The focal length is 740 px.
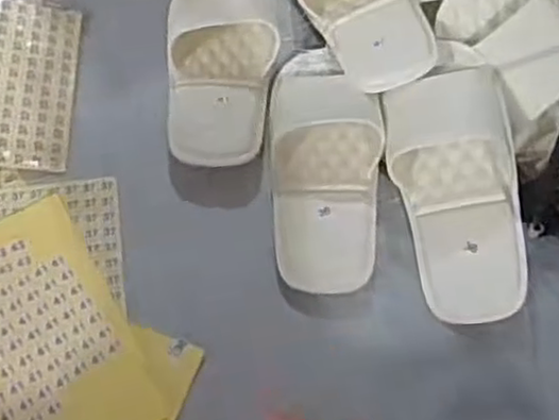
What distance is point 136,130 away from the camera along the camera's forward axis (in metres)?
0.640

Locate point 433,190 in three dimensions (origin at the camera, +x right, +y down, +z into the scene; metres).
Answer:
(0.125, -0.016, 0.601)

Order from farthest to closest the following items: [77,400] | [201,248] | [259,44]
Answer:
1. [259,44]
2. [201,248]
3. [77,400]

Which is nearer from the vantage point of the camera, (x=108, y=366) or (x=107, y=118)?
(x=108, y=366)

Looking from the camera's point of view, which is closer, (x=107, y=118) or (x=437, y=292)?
(x=437, y=292)

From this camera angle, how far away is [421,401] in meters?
0.531

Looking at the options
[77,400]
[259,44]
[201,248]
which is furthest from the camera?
[259,44]

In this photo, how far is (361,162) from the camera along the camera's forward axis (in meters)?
0.618

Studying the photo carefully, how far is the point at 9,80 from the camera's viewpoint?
640 millimetres

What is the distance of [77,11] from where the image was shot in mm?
687

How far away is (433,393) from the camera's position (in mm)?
537

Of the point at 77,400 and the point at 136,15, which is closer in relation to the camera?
the point at 77,400

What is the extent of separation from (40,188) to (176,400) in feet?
0.682

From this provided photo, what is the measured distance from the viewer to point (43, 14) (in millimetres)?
678

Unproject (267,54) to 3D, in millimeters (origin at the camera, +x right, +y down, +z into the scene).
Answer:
(-11, -142, 678)

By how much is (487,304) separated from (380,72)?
0.212 meters

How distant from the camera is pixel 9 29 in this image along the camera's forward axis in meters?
0.662

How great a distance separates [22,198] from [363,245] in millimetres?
275

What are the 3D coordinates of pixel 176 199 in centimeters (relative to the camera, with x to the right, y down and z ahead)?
(-8.4, -0.9, 61.1)

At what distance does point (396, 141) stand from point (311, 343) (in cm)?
18.5

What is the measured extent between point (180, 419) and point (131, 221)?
0.545 feet

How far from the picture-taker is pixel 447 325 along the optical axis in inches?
22.42

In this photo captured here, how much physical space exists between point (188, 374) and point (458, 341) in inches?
8.03
